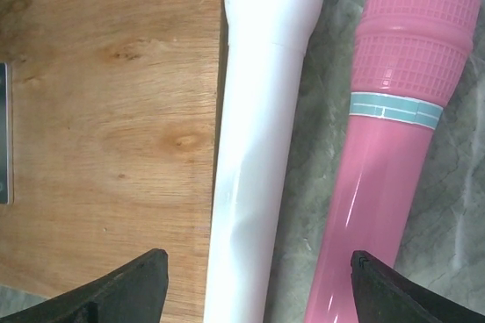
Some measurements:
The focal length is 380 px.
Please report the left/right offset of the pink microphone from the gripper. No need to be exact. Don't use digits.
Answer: right six centimetres
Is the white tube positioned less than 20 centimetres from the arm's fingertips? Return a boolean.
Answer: true
